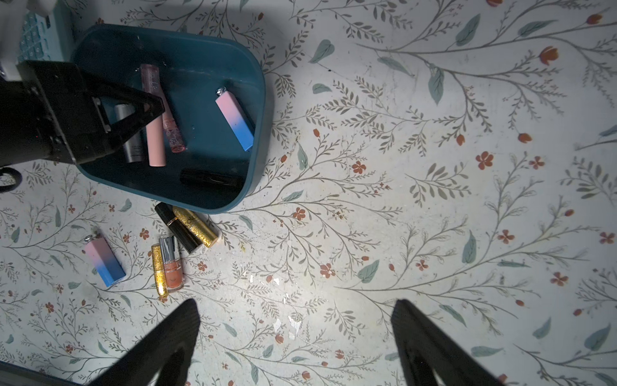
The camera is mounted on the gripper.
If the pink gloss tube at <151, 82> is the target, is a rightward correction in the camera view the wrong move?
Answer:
yes
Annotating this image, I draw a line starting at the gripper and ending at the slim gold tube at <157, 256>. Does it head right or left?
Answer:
left
